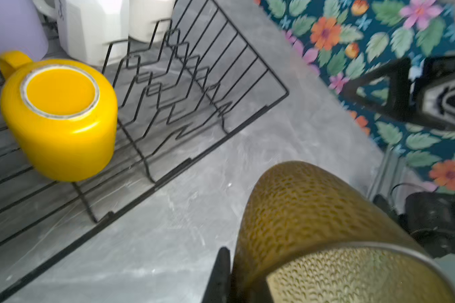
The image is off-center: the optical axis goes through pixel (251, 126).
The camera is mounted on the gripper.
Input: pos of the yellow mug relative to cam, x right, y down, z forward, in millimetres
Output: (-144, -19, 177)
